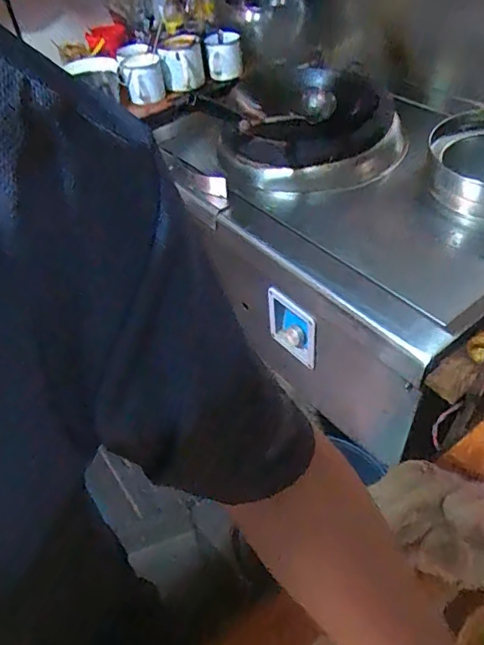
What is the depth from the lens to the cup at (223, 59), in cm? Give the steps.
Opposite edges: (223, 30), (223, 82)
Real size across the view: about 14.1 cm
Size in the image = 82 - 30 = 52 px
Focal length: about 490 px
Depth = focal length * real size / size in the image = 490 * 14.1 / 52 = 132.9 cm
